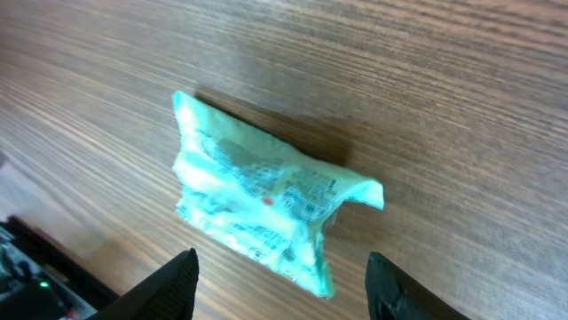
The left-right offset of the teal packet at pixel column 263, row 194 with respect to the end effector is 0.3 inches left.
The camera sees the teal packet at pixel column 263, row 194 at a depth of 5.3 inches.
